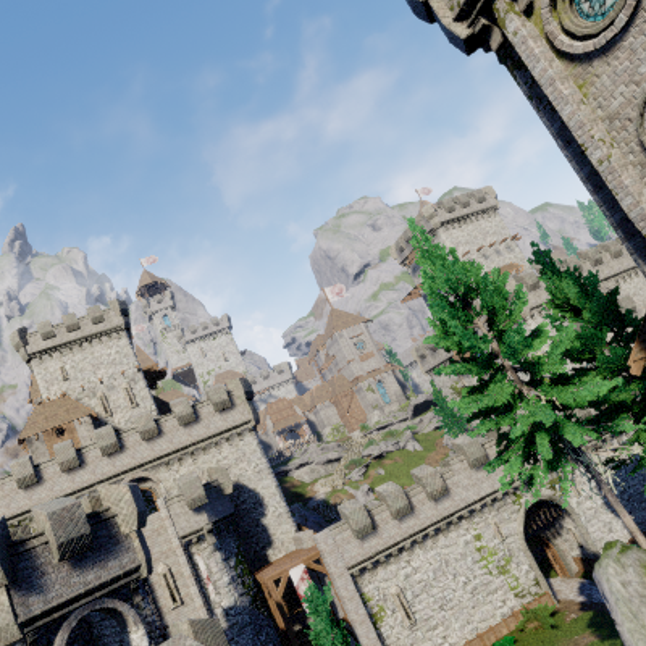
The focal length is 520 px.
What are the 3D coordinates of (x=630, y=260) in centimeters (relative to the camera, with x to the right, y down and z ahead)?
(3259, -622, 6143)

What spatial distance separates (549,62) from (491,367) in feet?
31.6

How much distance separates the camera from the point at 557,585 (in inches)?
1540

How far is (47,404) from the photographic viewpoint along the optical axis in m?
46.5

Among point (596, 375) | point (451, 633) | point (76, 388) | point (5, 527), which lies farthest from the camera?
point (76, 388)

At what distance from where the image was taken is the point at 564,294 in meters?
22.5

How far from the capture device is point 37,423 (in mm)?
44512

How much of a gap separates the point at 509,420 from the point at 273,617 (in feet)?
85.0

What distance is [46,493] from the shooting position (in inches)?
1318

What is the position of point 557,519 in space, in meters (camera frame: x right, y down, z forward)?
(17.48, 15.12, 40.63)

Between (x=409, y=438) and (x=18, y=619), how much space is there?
62.0 meters

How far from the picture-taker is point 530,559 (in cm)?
3648

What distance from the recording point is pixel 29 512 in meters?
32.8

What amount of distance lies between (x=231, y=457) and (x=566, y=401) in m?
27.0

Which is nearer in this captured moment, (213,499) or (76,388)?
(213,499)

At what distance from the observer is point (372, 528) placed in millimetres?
33235

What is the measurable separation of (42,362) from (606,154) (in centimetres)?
4950

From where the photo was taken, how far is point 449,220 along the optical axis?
70.7 meters

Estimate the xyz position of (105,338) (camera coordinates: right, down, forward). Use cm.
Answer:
(-2281, 176, 5142)

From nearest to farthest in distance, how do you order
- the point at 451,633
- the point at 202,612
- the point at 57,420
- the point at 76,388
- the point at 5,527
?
1. the point at 5,527
2. the point at 202,612
3. the point at 451,633
4. the point at 57,420
5. the point at 76,388

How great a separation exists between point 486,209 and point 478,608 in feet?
173

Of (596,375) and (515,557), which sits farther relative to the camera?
(515,557)

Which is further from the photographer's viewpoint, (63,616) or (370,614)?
(370,614)
